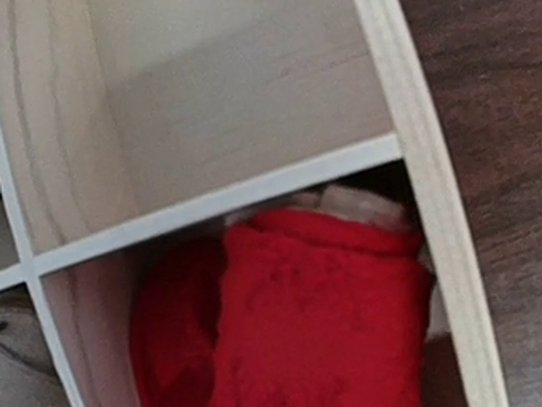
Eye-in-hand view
Question: In this picture, how far from the camera is the point at (335, 339) in mm?
Answer: 89 mm

Question: In this picture, how far from the camera is the sock roll at (316, 398) in mm?
Answer: 88 mm

Question: In this picture, how far from the camera is the point at (506, 155) in mm?
Answer: 122 mm

Question: In this picture, how far from the camera is the point at (69, 128) in mm?
Answer: 132 mm

Question: In this picture, how far from the camera is the point at (341, 5) in mm?
Answer: 131 mm

Question: In this picture, how far from the camera is the point at (188, 358) in mm?
Answer: 122 mm

Question: Between the point at (400, 382) and the point at (515, 348), which is nearer the lens?
Answer: the point at (400, 382)

